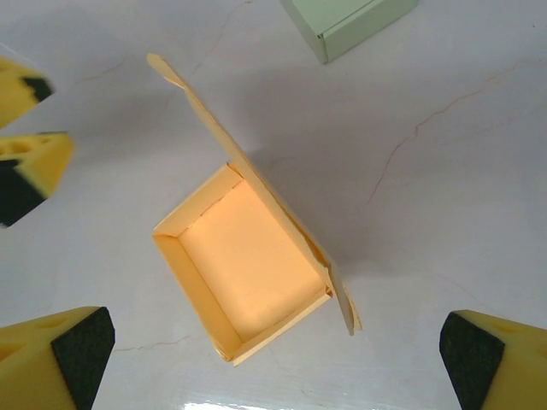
Operator: Tell me the distance from the camera to the spot at x=118, y=180.
Robot: 40.8 cm
Operator: Tell me the distance from the camera to the spot at x=92, y=31.
Robot: 47.7 cm
Operator: Tell me the distance from the camera to the spot at x=538, y=266.
Robot: 26.5 cm
Operator: Tell me the distance from the camera to the spot at x=350, y=63.
Robot: 34.9 cm
